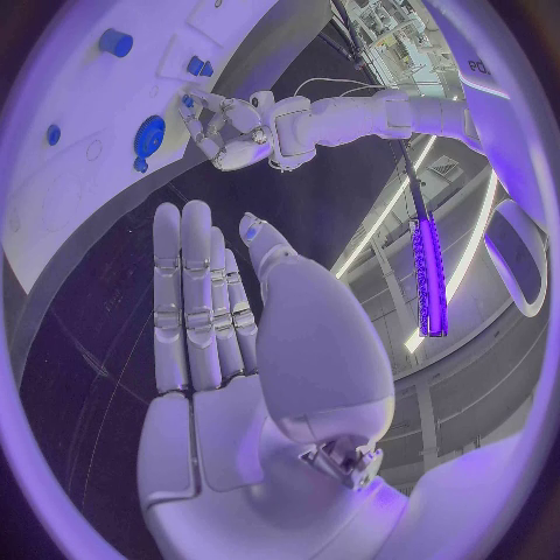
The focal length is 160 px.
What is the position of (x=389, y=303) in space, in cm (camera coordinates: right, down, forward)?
(162.7, 28.2, 189.1)

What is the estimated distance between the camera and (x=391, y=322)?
1.80 metres

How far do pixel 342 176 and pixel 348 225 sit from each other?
0.32 metres

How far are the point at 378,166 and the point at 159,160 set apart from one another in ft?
4.52

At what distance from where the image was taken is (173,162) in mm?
306

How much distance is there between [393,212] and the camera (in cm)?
238.3

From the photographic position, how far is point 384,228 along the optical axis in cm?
248.1

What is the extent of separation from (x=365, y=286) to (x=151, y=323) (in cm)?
264.5

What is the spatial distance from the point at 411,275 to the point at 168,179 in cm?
263.8

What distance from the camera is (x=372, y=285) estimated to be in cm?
216.9

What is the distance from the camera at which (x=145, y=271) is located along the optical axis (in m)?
0.65

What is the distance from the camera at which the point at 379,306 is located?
2.01 metres

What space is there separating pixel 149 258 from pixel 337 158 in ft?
4.06

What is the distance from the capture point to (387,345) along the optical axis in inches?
69.42

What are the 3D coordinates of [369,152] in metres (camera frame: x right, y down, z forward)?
(0.701, -0.757, 0.902)

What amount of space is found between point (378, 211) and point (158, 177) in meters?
3.21

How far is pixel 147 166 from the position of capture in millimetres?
191

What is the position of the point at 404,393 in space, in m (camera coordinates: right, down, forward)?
(1.340, 0.952, 1.138)
